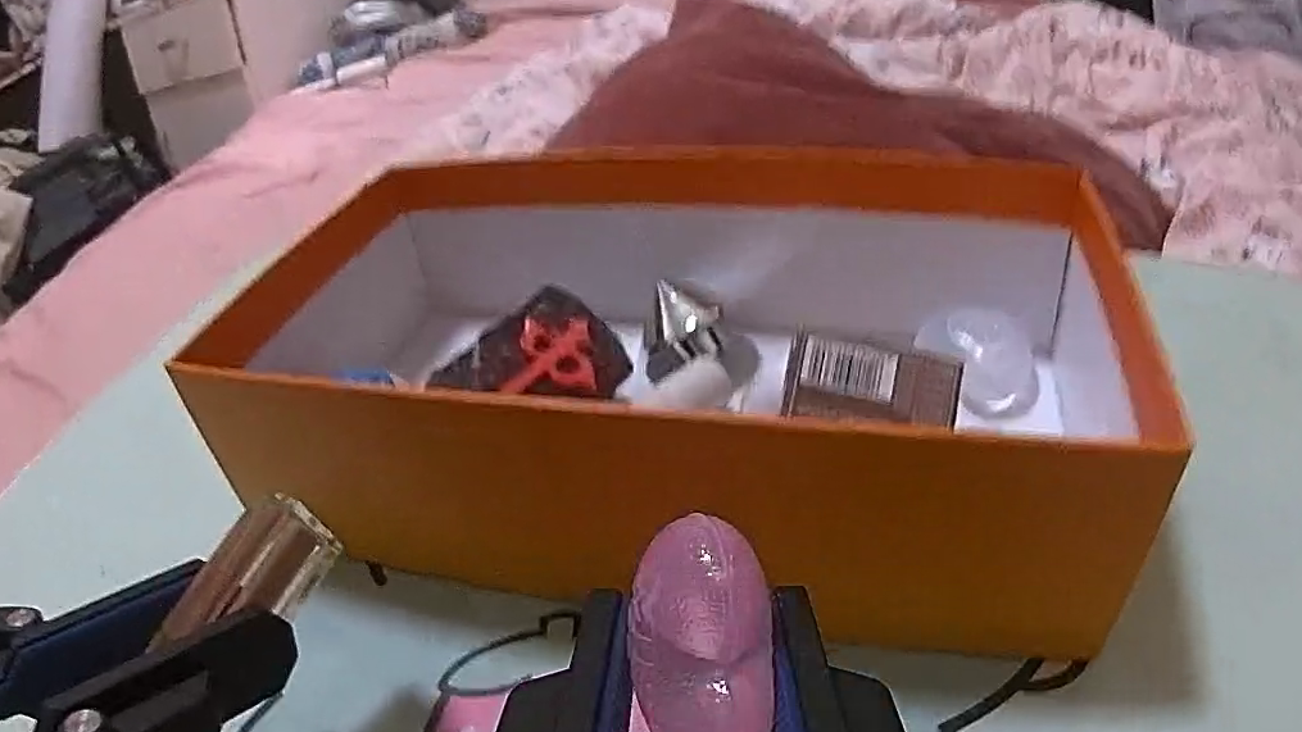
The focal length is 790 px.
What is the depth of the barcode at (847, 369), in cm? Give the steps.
Actual size ≈ 2.2 cm
Edge pixels: (802, 359), (895, 380)
Apparent size = sqrt((895 - 802)^2 + (380 - 359)^2) = 95 px
Depth = focal length * actual size / apparent size = 790 * 2.2 / 95 = 18.3 cm
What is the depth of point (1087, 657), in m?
0.170
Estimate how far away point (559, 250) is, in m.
0.293
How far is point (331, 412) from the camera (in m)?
0.178
